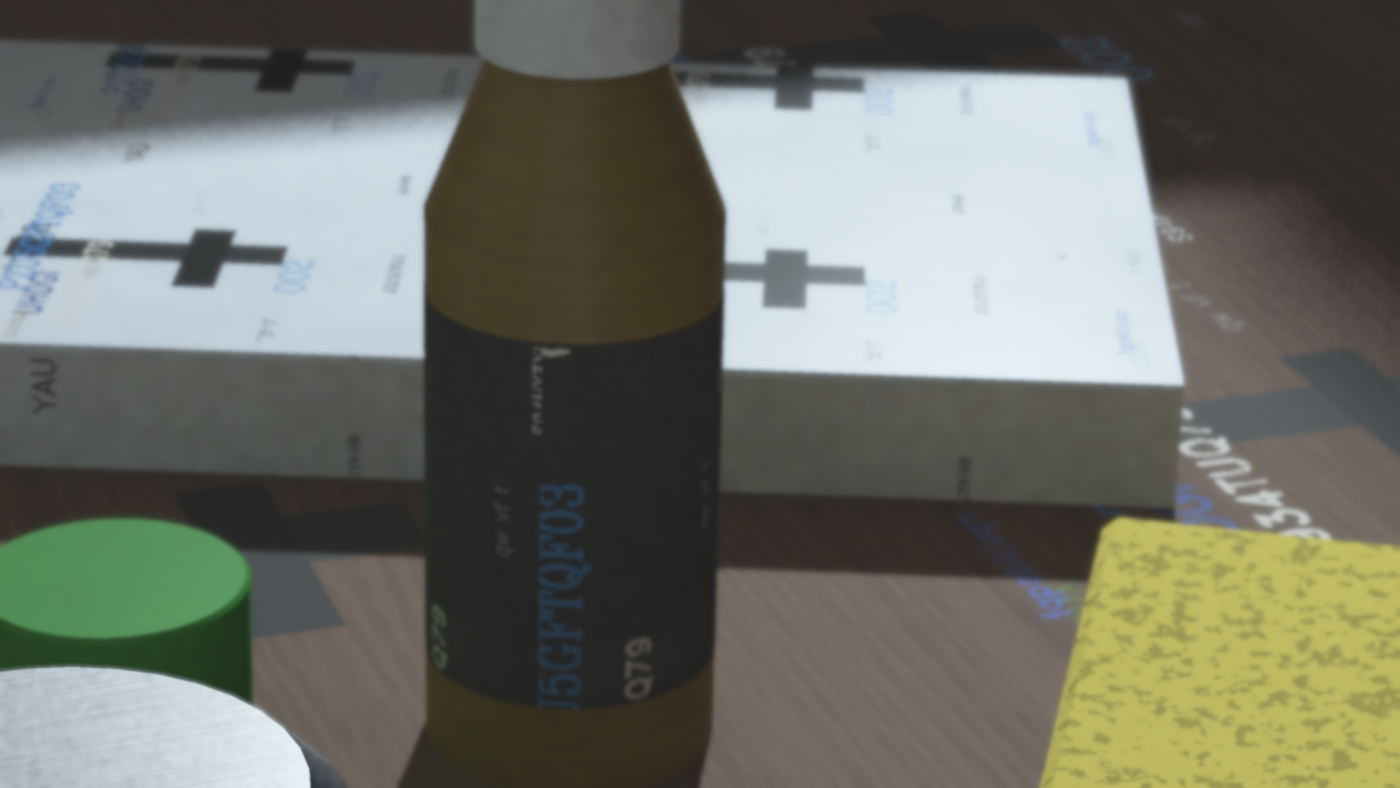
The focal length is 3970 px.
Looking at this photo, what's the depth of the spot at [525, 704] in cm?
60.3
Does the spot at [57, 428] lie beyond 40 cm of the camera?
yes
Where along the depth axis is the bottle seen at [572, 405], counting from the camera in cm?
58.2
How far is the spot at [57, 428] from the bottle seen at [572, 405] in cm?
16.1
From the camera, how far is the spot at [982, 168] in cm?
79.9
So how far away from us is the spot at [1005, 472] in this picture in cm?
70.7
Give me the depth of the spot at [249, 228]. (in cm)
75.9
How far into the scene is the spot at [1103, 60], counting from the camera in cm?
93.6
